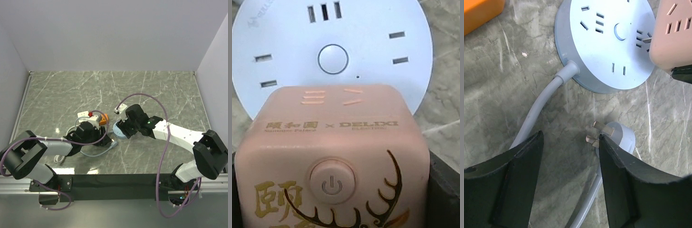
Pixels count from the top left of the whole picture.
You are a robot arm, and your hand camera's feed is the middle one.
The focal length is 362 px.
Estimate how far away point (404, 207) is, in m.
0.105
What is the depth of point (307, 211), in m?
0.105
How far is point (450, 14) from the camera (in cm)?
20.6
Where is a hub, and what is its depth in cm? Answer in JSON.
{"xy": [328, 38], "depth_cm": 17.5}
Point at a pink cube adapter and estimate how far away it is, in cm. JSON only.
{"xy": [333, 194], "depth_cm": 10.2}
